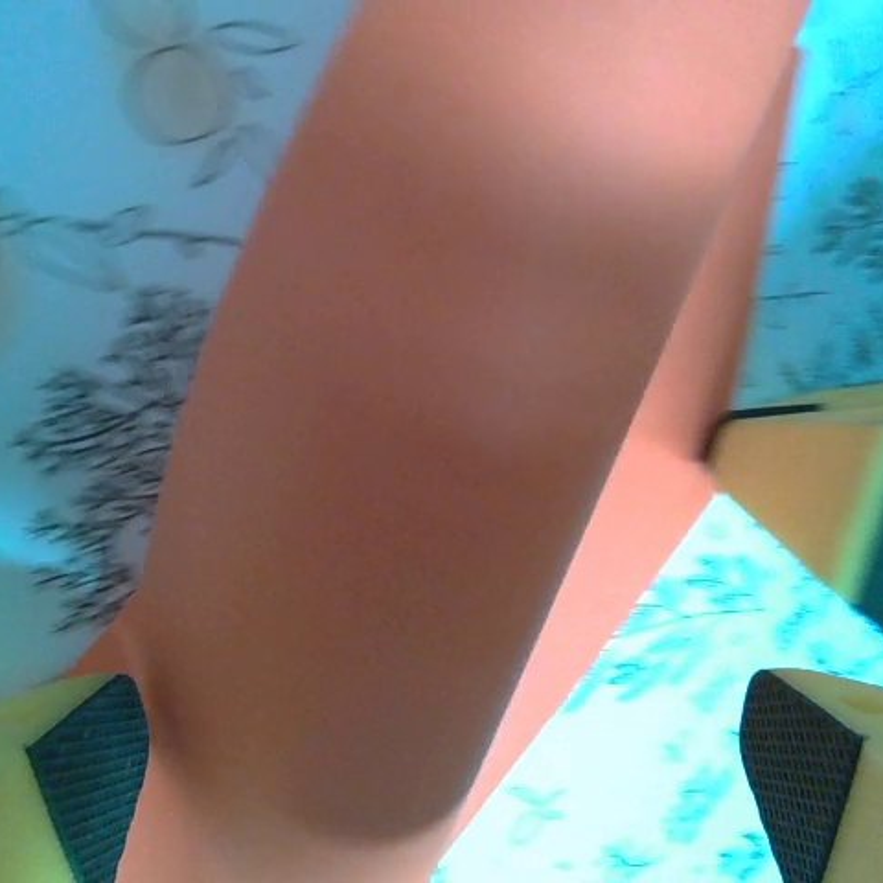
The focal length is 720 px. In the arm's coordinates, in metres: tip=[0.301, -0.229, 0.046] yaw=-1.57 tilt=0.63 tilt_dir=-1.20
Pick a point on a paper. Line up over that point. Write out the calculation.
Paper: pixel (424, 460)
Where the gripper would land: (355, 630)
Error right in the image ≈ 0.013 m
Error up in the image ≈ 0.025 m
Image right, in the arm's axes = (cos(yaw), sin(yaw)) = (cos(-1.57), sin(-1.57)) = (0.001, -1.000)
Image up, in the arm's axes = (-sin(yaw), cos(yaw)) = (1.000, 0.001)
Move = error right * image right + error up * image up = 0.013 * (0.001, -1.000) + 0.025 * (1.000, 0.001) = (0.025, -0.013) m
Goal = tip + move = (0.301, -0.229) + (0.025, -0.013) = (0.326, -0.242) m
Distance to move = sqrt(0.025^2 + (-0.013)^2) = 0.028 m
Lined up before the move (within 0.02 m)? 0.028 >= 0.02, so no
